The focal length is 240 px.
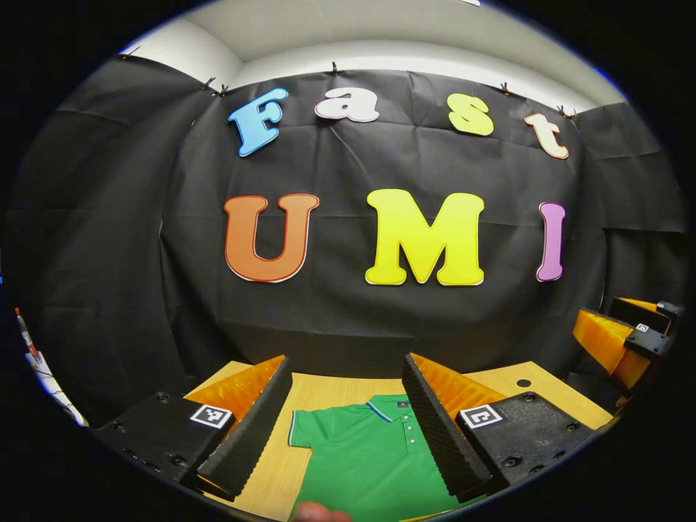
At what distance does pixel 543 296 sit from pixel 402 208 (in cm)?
60.2

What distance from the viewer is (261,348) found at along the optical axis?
649mm

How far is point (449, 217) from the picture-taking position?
612 millimetres

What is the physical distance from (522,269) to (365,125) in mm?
741

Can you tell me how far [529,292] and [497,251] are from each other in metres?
0.202

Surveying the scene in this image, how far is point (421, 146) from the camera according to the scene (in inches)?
25.49

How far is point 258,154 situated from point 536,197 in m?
0.983

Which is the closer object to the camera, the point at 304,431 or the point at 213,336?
the point at 304,431

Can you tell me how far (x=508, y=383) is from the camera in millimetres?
499

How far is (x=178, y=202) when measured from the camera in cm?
61.3

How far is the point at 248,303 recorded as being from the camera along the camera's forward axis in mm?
641

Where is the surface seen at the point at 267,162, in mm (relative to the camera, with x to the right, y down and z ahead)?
(-272, -375, 684)

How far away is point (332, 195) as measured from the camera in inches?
25.92

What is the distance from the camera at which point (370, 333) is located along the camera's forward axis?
24.49 inches

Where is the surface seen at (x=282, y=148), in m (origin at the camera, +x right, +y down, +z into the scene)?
(-0.225, -0.434, 0.686)

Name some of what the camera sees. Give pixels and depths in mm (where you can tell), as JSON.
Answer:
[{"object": "wooden table", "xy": [326, 395], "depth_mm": 530}, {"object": "green polo shirt", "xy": [366, 457]}]

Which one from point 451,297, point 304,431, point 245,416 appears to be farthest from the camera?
point 451,297

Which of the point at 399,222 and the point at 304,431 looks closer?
the point at 304,431
